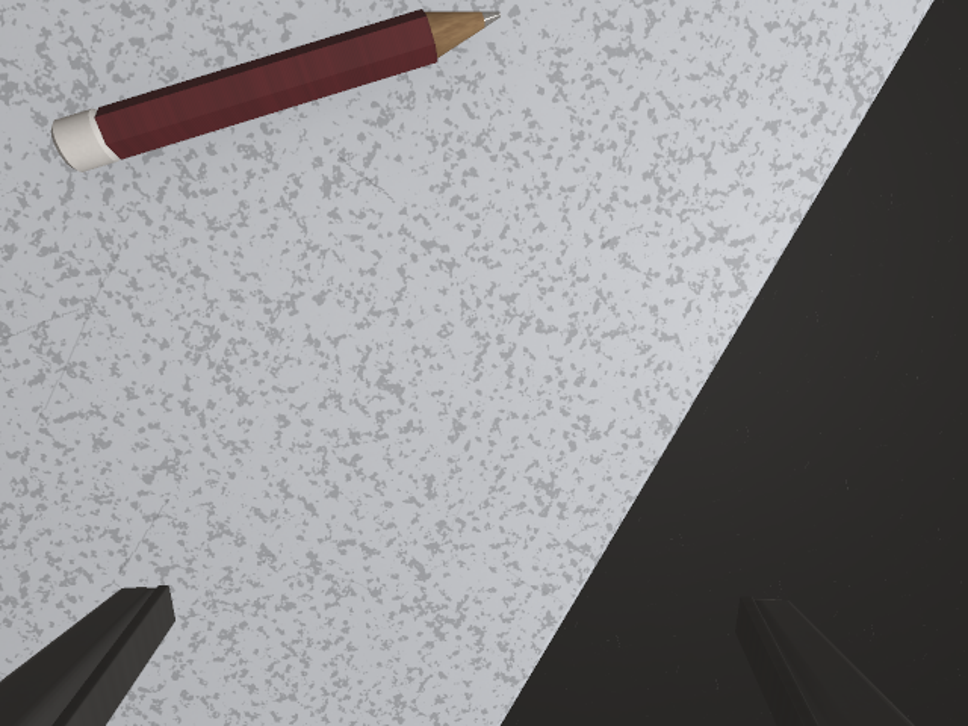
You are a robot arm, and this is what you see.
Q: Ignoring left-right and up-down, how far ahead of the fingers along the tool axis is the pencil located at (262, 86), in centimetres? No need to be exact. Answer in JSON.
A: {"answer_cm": 4}
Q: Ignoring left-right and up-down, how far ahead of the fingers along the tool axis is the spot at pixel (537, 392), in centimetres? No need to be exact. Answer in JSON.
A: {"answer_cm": 5}
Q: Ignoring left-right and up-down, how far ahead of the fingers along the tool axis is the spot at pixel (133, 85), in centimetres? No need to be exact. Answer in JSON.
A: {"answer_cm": 5}
